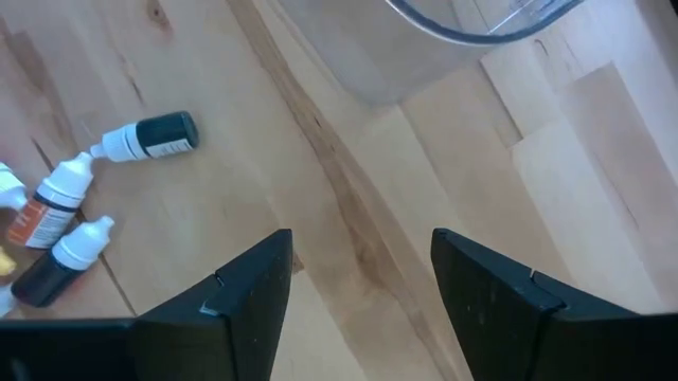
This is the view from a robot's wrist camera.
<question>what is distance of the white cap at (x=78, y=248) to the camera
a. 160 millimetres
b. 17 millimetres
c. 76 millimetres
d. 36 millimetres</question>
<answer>a. 160 millimetres</answer>
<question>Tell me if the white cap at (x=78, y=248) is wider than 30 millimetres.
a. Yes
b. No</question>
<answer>b. No</answer>
